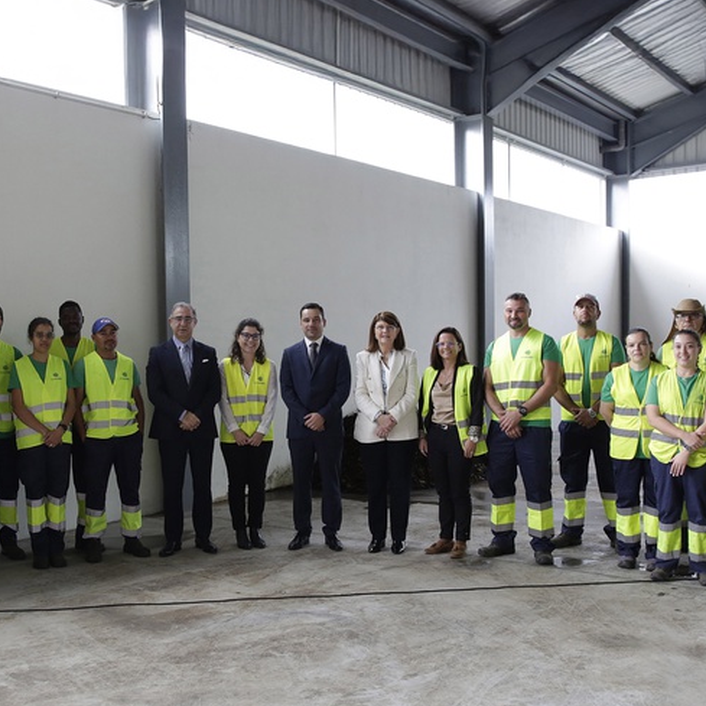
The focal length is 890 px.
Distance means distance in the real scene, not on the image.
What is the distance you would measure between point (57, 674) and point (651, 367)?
366cm

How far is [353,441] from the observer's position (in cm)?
850

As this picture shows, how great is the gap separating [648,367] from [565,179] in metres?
9.18

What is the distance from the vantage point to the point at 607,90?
43.8ft

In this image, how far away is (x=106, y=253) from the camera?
255 inches

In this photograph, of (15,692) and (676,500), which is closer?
(15,692)

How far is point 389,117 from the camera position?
9865 mm

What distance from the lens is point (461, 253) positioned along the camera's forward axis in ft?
35.7

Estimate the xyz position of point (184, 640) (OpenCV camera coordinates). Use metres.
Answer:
(-0.76, 1.30, 3.89)

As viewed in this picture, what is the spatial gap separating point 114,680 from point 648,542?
3267 mm

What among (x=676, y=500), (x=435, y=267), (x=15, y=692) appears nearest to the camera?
(x=15, y=692)

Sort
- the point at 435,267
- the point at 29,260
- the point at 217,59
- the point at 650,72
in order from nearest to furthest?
1. the point at 29,260
2. the point at 217,59
3. the point at 435,267
4. the point at 650,72

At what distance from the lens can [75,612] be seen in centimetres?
426

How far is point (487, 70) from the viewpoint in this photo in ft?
34.9

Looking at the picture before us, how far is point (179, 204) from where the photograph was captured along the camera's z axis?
22.6 feet

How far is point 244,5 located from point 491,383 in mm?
4175

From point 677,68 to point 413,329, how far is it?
6197 millimetres

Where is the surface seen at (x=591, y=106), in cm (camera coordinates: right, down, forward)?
(349, -362, 1365)

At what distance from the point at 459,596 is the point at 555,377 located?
1.51 m

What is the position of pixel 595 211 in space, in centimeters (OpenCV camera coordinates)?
(393, -228, 1494)

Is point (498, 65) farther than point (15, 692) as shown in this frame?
Yes

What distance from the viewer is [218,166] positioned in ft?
24.3

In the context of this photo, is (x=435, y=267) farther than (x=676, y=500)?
Yes
